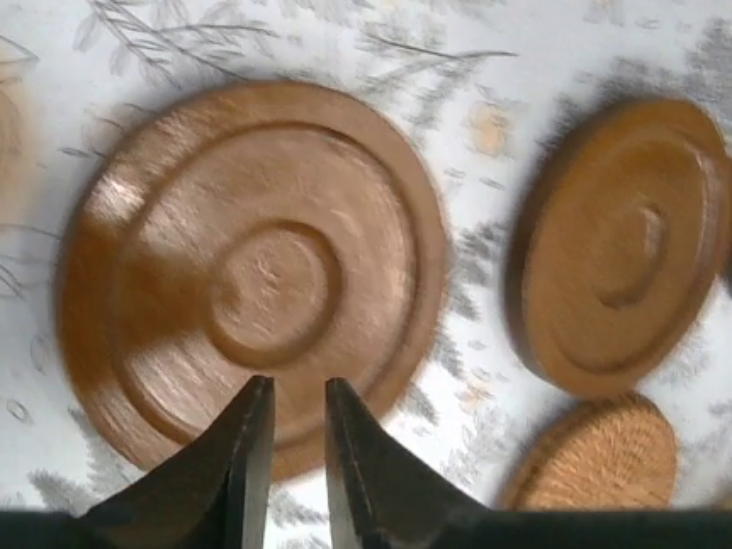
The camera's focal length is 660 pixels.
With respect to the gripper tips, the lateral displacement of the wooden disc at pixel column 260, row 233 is 0.009 m to the left.
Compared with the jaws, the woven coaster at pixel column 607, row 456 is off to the right.
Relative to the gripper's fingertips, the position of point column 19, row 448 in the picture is lower.
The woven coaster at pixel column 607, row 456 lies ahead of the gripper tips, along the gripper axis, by 0.037 m.
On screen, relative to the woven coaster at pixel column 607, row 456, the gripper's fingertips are higher.
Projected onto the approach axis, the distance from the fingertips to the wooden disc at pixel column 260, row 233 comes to 0.038 m.
